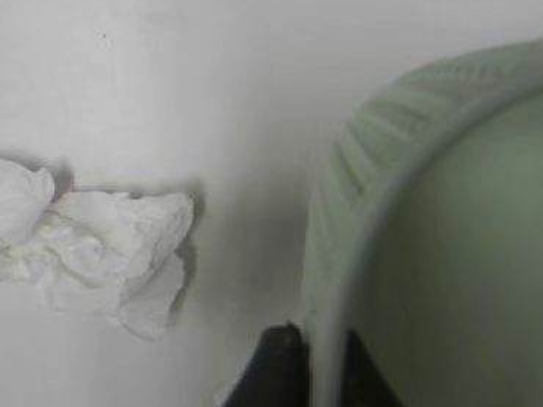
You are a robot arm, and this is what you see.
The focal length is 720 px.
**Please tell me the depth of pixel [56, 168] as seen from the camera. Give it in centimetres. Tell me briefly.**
Estimated at 21.7 centimeters.

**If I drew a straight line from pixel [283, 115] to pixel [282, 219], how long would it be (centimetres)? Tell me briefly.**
Roughly 3.2 centimeters.

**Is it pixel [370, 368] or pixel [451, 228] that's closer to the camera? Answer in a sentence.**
Pixel [370, 368] sits closer.

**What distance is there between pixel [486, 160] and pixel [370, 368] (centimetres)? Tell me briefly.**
roughly 8.3 centimeters

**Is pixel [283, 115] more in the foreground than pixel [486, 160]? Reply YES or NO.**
NO

